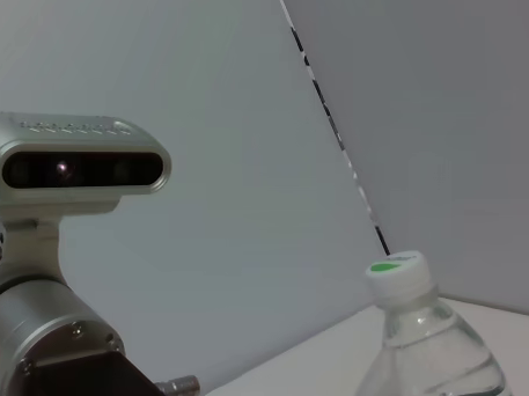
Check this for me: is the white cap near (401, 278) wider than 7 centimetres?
no
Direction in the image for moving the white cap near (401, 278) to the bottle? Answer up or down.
down
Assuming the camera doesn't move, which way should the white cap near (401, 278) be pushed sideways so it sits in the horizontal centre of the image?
left
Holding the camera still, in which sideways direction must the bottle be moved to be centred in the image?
left
